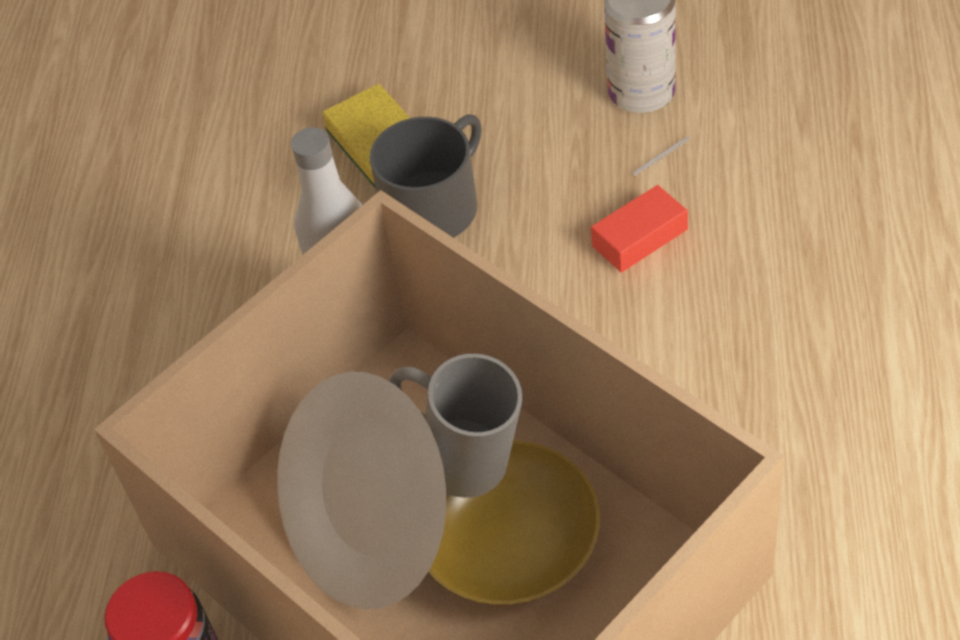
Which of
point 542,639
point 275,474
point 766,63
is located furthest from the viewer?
point 766,63

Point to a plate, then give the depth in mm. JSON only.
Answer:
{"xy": [361, 490], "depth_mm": 1266}

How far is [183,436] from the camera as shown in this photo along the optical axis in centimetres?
126.3

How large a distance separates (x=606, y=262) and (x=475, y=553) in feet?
1.046

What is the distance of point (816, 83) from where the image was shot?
5.162 feet

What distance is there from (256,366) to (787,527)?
44.0 centimetres

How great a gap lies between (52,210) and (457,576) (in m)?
0.585

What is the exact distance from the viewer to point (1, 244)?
1545 mm

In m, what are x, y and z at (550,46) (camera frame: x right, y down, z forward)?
(0.071, -0.277, 1.640)

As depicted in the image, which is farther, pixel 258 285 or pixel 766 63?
pixel 766 63

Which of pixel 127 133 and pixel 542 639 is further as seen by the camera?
pixel 127 133

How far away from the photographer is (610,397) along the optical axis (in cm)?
123.4

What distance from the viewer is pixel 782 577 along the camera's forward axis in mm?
1253

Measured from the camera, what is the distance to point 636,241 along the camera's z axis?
1435 millimetres

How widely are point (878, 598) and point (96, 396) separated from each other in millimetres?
684

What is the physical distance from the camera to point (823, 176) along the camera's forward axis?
1.499m

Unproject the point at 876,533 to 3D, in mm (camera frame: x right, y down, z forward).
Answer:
(311, 167, 1268)

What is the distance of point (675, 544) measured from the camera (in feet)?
4.185

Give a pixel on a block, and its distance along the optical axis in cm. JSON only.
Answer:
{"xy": [639, 228], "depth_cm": 144.4}
